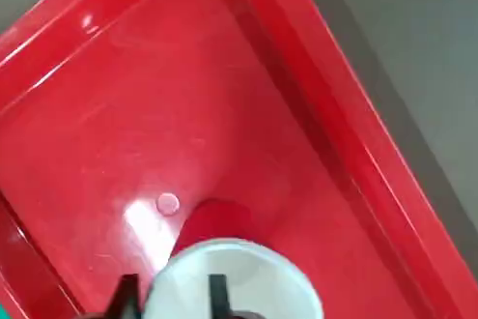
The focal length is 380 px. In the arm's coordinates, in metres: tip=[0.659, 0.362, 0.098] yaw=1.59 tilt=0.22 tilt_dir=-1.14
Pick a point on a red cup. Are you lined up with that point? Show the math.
Red cup: pixel (272, 288)
Spot straight below the gripper: (175, 290)
Error right in the image ≈ 0.039 m
Error up in the image ≈ 0.013 m
Image right, in the arm's axes = (cos(yaw), sin(yaw)) = (cos(1.59), sin(1.59)) = (-0.019, 1.000)
Image up, in the arm's axes = (-sin(yaw), cos(yaw)) = (-1.000, -0.019)
Move = error right × image right + error up × image up = 0.039 × (-0.019, 1.000) + 0.013 × (-1.000, -0.019) = (-0.014, 0.039) m
New position = tip + move = (0.659, 0.362) + (-0.014, 0.039) = (0.645, 0.401) m
Length of the move = √((-0.014)² + 0.039²) = 0.041 m
Lined up (within 0.02 m)? 0.041 ≥ 0.02, so no
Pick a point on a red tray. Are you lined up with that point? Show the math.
Red tray: pixel (126, 118)
Spot straight below the gripper: (175, 290)
Error right in the image ≈ -0.052 m
Error up in the image ≈ 0.063 m
Image right, in the arm's axes = (cos(yaw), sin(yaw)) = (cos(1.59), sin(1.59)) = (-0.019, 1.000)
Image up, in the arm's axes = (-sin(yaw), cos(yaw)) = (-1.000, -0.019)
Move = error right × image right + error up × image up = -0.052 × (-0.019, 1.000) + 0.063 × (-1.000, -0.019) = (-0.062, -0.053) m
New position = tip + move = (0.659, 0.362) + (-0.062, -0.053) = (0.597, 0.309) m
Length of the move = √((-0.062)² + (-0.053)²) = 0.082 m
Lined up (within 0.02 m)? 0.082 ≥ 0.02, so no
